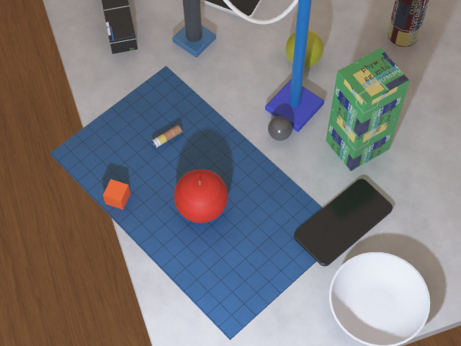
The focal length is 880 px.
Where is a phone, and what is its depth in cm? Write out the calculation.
Location: (343, 222)
Opposite edges: (328, 204), (358, 239)
Size in the image = sqrt((358 - 328)^2 + (239 - 204)^2) = 46 px
Physical size ≈ 7.3 cm
Depth = focal length * physical size / size in the image = 880 * 7.3 / 46 = 139.7 cm
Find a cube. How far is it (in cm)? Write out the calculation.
Location: (117, 194)
Opposite edges: (105, 190), (128, 198)
Size in the image = sqrt((128 - 105)^2 + (198 - 190)^2) = 24 px
Physical size ≈ 3.7 cm
Depth = focal length * physical size / size in the image = 880 * 3.7 / 24 = 135.7 cm
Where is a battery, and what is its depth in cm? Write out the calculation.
Location: (166, 136)
Opposite edges: (153, 144), (180, 128)
Size in the image = sqrt((180 - 153)^2 + (144 - 128)^2) = 31 px
Physical size ≈ 5.1 cm
Depth = focal length * physical size / size in the image = 880 * 5.1 / 31 = 144.8 cm
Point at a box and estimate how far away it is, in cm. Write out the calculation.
Location: (366, 108)
Opposite edges: (332, 99), (397, 119)
Size in the image = sqrt((397 - 332)^2 + (119 - 99)^2) = 68 px
Physical size ≈ 10.5 cm
Depth = focal length * physical size / size in the image = 880 * 10.5 / 68 = 135.9 cm
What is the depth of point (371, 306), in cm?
129.0
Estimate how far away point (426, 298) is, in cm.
126.1
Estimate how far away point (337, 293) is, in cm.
128.2
